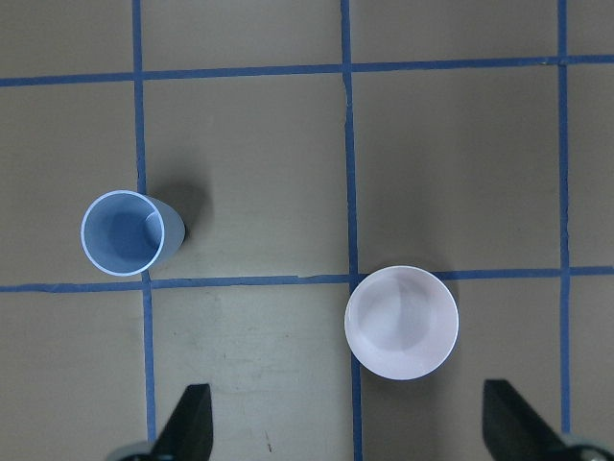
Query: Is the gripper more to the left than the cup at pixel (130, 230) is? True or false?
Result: false
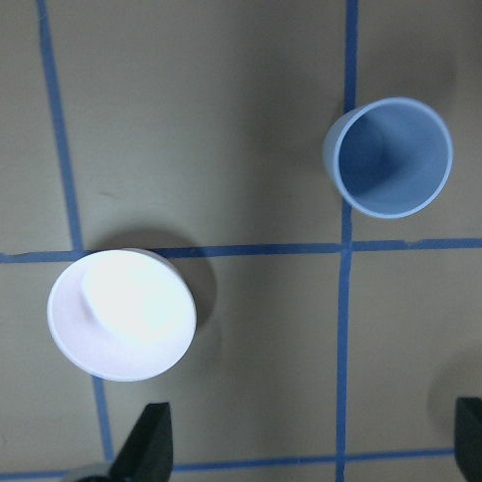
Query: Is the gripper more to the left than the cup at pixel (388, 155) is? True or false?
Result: true
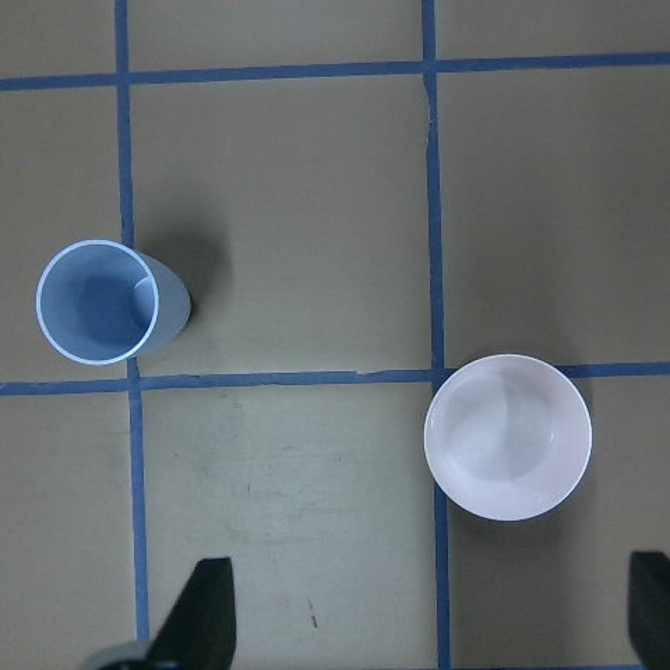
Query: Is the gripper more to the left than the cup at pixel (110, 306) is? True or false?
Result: false
